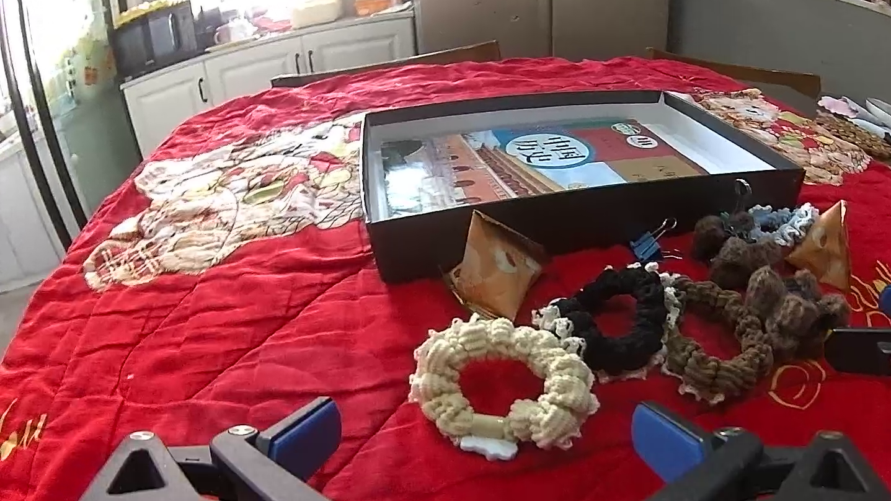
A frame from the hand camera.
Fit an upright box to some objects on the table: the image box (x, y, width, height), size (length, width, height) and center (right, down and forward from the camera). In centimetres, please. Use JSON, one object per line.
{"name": "cream scrunchie", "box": [409, 315, 190, 133], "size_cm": [7.1, 4.2, 3.0], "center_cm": [2.2, 5.5, 17.2]}
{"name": "brown scrunchie", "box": [665, 277, 109, 127], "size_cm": [7.1, 5.4, 2.0], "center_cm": [12.7, 4.2, 18.4]}

